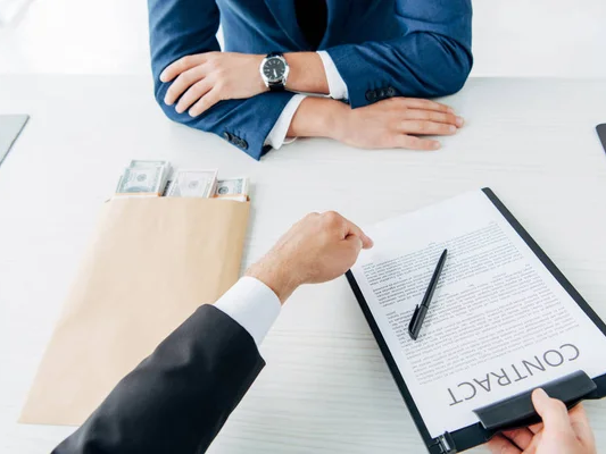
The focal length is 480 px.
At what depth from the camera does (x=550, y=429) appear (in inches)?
20.1

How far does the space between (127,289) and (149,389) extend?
0.22m

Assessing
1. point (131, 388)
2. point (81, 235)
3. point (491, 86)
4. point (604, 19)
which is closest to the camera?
point (131, 388)

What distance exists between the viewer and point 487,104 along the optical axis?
38.2 inches

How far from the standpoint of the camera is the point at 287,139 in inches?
37.5

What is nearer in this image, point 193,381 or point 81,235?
point 193,381

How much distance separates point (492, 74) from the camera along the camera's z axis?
80.9 inches

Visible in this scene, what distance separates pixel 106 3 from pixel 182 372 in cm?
282

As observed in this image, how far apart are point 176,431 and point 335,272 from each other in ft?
0.97

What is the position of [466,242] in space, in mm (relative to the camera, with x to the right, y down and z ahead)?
(252, 24, 739)

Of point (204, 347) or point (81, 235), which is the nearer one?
point (204, 347)

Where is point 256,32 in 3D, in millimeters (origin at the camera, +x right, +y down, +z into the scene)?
(-119, -499, 1241)

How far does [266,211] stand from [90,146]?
43cm

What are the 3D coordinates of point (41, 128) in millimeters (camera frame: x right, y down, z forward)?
(-560, -211, 1050)

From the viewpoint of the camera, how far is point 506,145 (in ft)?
2.92

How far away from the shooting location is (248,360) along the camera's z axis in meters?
0.59

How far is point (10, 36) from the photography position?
263 cm

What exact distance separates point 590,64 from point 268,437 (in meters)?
2.09

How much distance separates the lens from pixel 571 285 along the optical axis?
0.67 meters

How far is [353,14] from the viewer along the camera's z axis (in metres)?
1.23

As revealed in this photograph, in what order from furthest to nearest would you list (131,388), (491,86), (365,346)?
(491,86) > (365,346) > (131,388)

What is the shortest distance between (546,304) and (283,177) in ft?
1.59

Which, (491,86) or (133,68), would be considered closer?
(491,86)
